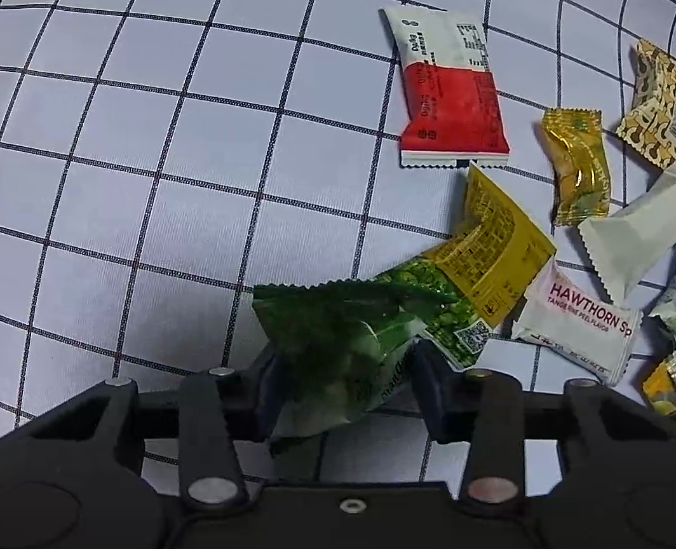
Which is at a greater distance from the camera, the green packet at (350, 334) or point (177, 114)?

point (177, 114)

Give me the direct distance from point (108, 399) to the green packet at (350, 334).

67mm

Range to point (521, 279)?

158mm

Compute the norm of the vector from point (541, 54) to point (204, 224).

167mm

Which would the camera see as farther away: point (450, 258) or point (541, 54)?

point (541, 54)

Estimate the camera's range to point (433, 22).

177mm

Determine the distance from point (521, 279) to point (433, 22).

113mm

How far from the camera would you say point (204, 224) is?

166mm

